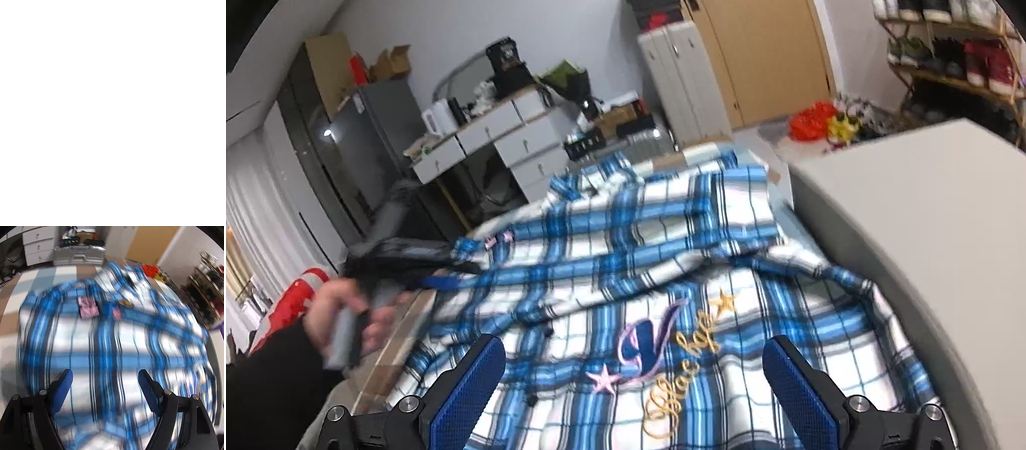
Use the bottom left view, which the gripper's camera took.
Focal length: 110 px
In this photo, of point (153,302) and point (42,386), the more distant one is point (153,302).
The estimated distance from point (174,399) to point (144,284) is 312 mm.
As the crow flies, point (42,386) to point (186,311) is 455 mm.
